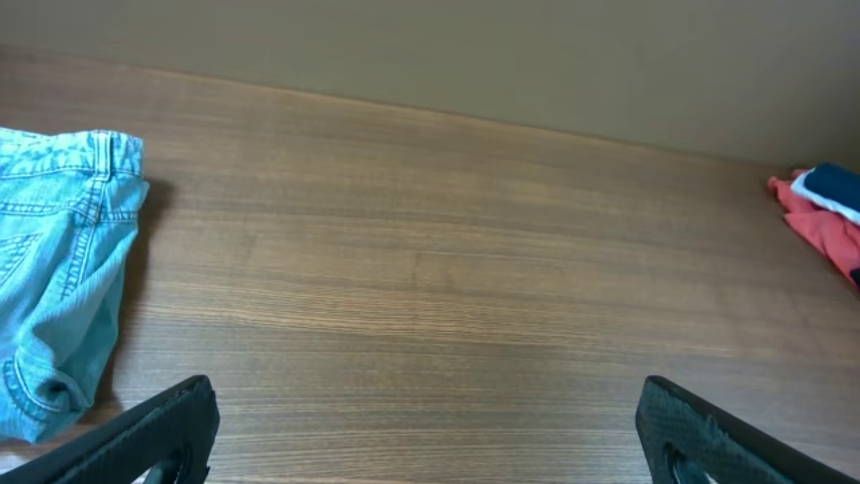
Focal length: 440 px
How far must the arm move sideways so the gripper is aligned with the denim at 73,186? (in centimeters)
left: 30.3 cm
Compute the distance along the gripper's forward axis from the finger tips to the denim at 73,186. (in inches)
about 10.9 in
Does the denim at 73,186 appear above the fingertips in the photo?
yes
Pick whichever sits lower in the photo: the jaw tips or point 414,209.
the jaw tips
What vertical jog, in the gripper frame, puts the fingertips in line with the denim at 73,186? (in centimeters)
down: 4.5 cm
